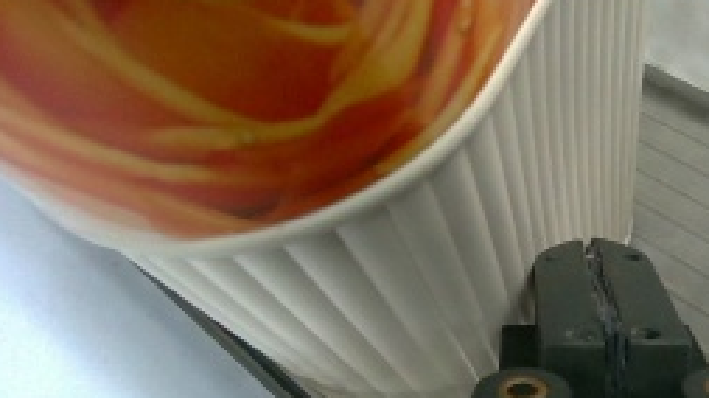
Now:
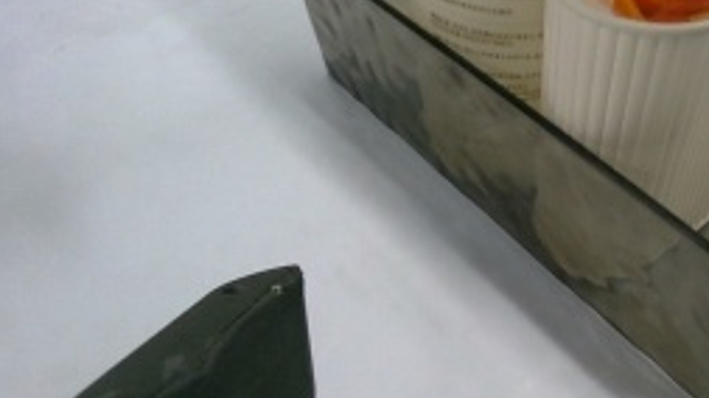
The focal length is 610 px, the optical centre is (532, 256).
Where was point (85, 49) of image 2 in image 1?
out of view
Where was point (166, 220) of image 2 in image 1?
out of view
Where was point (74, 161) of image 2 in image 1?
out of view
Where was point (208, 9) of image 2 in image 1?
out of view
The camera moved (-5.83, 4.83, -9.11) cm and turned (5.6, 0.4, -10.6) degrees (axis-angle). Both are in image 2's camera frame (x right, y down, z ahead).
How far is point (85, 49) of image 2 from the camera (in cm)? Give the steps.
In image 1: out of view, so can't triangulate
Estimated depth ~ 31.3 cm
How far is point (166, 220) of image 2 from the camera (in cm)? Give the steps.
In image 1: out of view, so can't triangulate
Estimated depth ~ 25.4 cm
